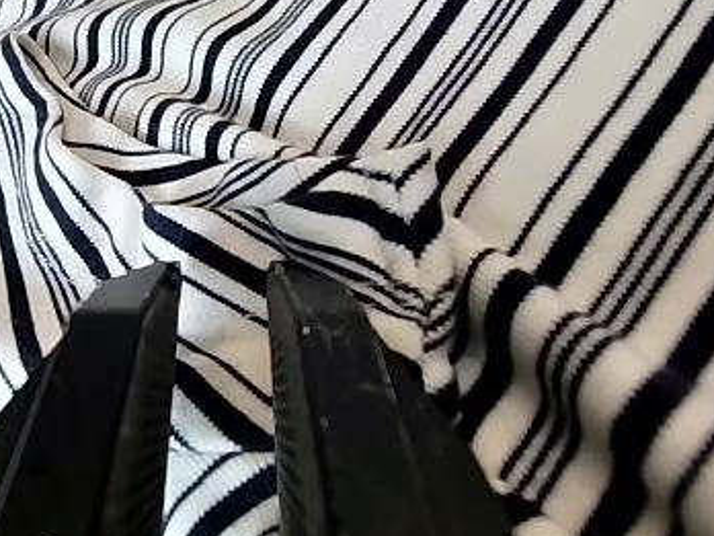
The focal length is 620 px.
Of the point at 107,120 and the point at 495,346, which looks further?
the point at 107,120

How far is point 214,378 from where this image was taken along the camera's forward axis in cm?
10.1

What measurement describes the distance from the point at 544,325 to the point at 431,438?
3.5 centimetres

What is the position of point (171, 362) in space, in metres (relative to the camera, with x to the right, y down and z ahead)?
(-0.027, 0.014, 0.087)

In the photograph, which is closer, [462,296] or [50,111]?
[462,296]

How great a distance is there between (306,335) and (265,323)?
0.03 metres

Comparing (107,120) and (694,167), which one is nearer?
(694,167)

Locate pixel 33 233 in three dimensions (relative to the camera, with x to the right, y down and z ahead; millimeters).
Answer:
(-69, -7, 123)

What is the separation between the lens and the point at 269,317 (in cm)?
9.3

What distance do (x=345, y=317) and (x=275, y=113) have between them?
57 mm

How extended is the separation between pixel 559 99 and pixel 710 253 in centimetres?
3.4

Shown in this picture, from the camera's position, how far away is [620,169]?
0.10 m

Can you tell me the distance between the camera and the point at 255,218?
0.11 meters

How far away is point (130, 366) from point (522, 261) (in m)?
0.06

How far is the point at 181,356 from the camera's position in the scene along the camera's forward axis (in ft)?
0.34

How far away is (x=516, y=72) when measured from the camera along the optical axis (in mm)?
115

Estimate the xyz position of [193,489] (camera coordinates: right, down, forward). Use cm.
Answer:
(-2.6, 3.5, 9.5)

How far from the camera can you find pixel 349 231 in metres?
0.10

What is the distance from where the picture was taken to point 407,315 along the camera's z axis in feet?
0.32

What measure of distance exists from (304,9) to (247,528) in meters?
0.10

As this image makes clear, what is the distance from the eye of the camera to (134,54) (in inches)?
5.58
